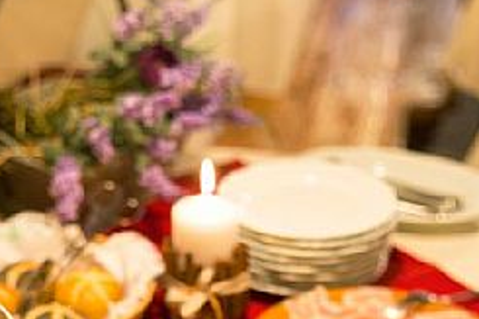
### At what distance from the camera does the flower arrangement seen at (128, 102) appear?
It's about 1.81 meters away.

### I need the length of the white plate seen at (309, 198).
Around 0.20 meters, longest side.

### The white plate seen at (309, 198) — depth?
About 1.85 meters from the camera.

